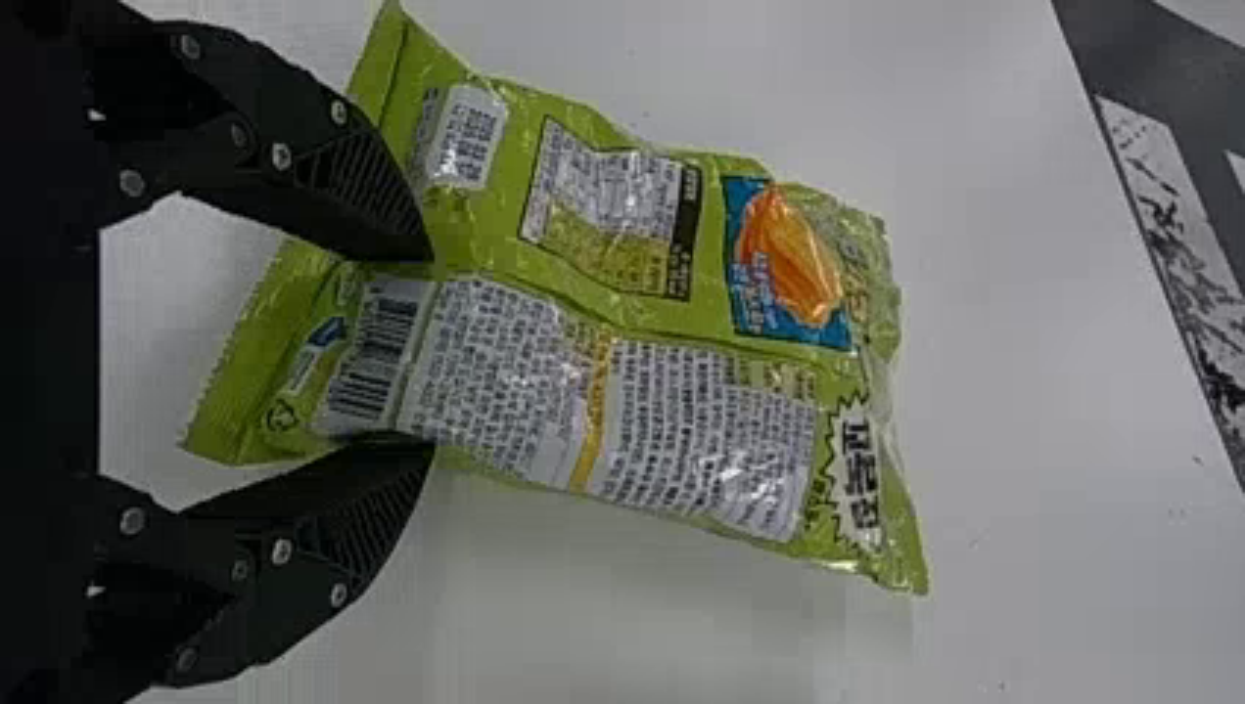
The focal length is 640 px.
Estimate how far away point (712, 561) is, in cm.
23.5
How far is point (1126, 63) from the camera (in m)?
2.46
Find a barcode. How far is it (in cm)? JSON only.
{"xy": [359, 388], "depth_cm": 17.4}
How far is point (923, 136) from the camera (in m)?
0.39
